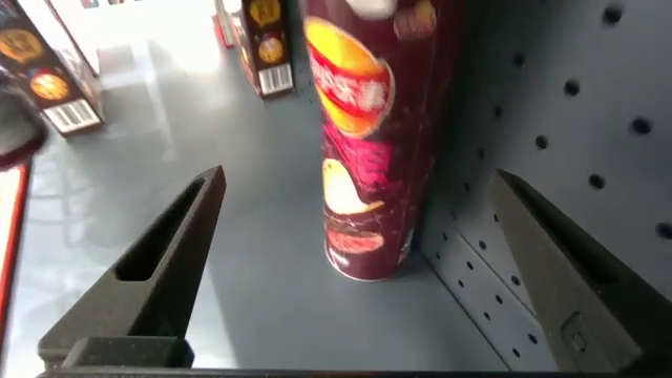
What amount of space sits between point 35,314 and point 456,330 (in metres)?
0.298

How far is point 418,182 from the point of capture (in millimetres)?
183

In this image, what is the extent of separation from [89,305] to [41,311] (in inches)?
9.79

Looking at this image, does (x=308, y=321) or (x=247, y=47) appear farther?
(x=247, y=47)

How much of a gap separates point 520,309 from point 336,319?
0.117 m

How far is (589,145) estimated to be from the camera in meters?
0.123

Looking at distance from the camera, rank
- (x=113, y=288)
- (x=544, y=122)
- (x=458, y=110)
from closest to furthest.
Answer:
(x=113, y=288) → (x=544, y=122) → (x=458, y=110)

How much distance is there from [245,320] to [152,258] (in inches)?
6.89

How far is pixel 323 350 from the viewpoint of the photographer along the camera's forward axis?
0.753ft

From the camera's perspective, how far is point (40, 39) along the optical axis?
0.306 meters

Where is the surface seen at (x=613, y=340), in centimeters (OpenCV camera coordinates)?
(5.6, 3.0, 6.8)

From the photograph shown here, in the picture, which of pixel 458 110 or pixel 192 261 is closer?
pixel 192 261

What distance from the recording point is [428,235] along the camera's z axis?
248mm

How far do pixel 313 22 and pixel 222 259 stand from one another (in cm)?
20.3

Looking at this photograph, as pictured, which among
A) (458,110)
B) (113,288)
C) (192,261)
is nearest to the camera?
(113,288)

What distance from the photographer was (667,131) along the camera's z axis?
10.2 centimetres

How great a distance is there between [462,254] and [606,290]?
14.8cm

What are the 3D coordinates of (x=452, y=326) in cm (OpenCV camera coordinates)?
(8.0, 9.4, 23.2)

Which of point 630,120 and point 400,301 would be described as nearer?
point 630,120

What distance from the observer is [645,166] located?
11.0cm

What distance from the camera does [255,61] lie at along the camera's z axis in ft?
1.200

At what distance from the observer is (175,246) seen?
0.085m

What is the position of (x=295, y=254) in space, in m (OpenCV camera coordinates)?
(-0.031, 0.053, 0.275)
